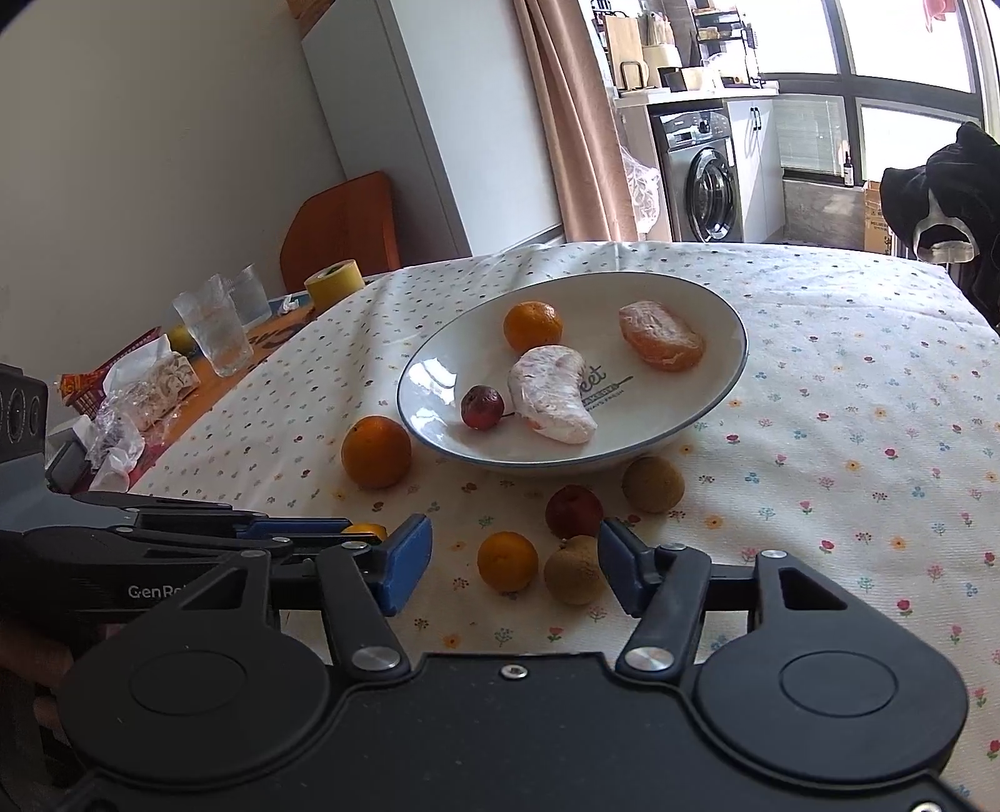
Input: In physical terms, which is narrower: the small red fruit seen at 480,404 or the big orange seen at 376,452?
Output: small red fruit
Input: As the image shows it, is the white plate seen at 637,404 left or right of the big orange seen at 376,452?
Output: right
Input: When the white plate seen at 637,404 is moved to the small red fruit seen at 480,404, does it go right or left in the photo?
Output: left
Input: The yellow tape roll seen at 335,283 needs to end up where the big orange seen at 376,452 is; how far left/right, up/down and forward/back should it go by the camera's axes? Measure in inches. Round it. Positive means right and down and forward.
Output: +7, +8, -13
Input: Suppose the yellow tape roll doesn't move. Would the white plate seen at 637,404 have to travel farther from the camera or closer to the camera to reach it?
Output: farther
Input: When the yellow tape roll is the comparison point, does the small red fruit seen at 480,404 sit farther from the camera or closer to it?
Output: closer
